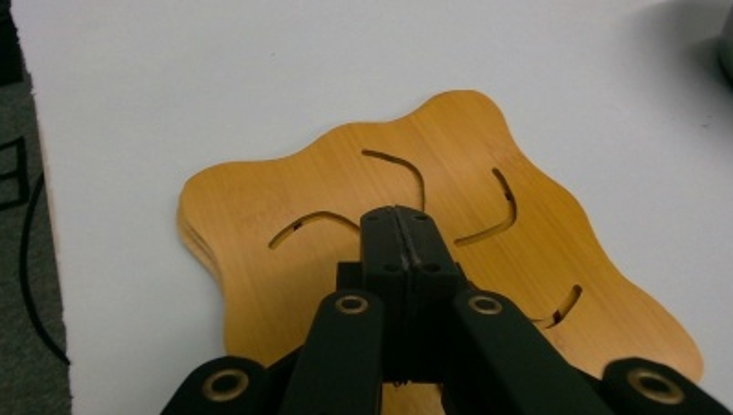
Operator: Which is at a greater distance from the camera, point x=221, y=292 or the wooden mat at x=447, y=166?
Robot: wooden mat at x=447, y=166
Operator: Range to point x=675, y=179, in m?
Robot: 0.182
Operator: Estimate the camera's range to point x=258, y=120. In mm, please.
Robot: 182
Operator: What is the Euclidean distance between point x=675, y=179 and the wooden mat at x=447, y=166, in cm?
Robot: 10.9
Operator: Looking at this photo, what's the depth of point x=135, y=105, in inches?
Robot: 7.1
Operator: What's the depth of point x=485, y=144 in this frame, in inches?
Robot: 6.7
